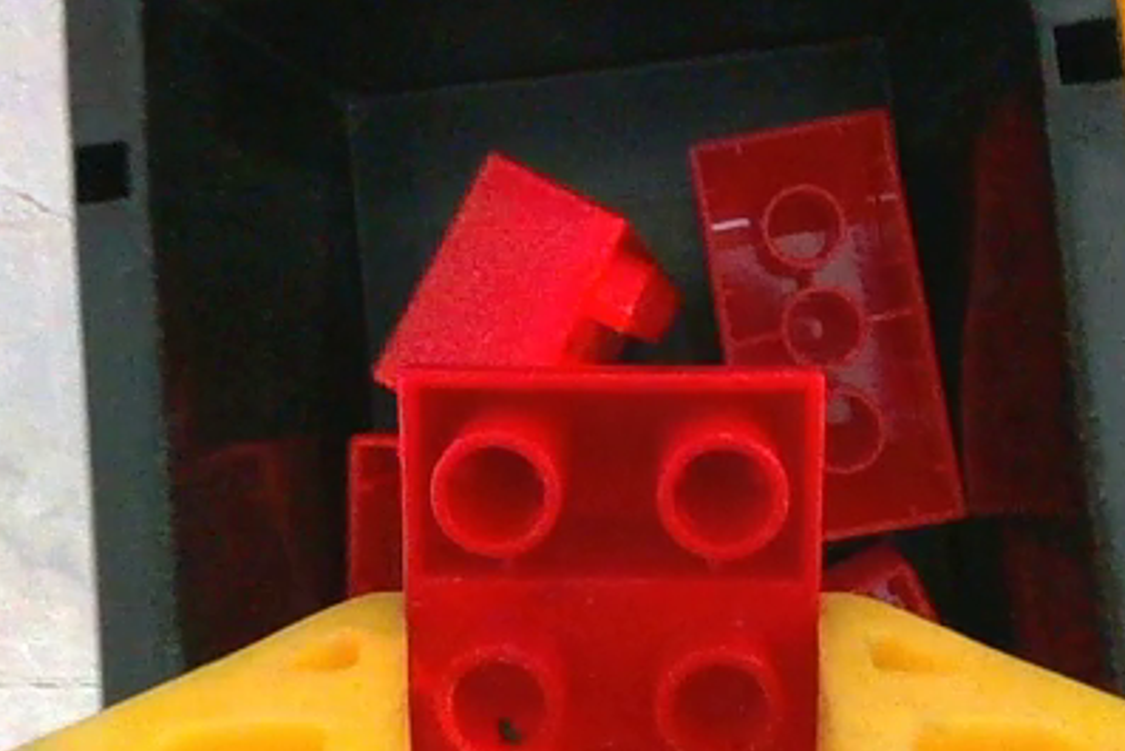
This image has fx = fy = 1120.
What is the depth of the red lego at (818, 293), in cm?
17.2
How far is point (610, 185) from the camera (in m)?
0.199
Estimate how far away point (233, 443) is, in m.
0.142
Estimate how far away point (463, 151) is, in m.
0.202
